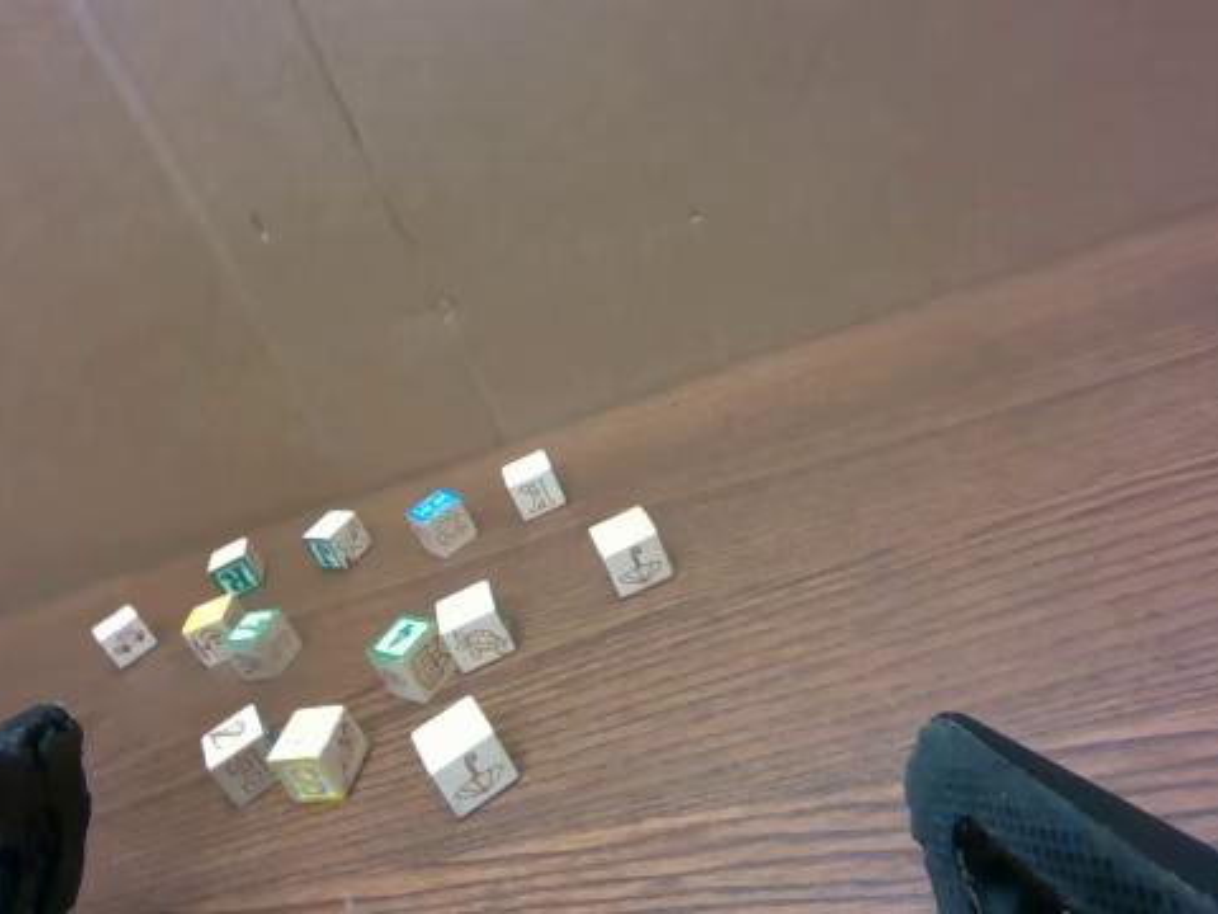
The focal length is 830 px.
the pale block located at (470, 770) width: 30 millimetres.
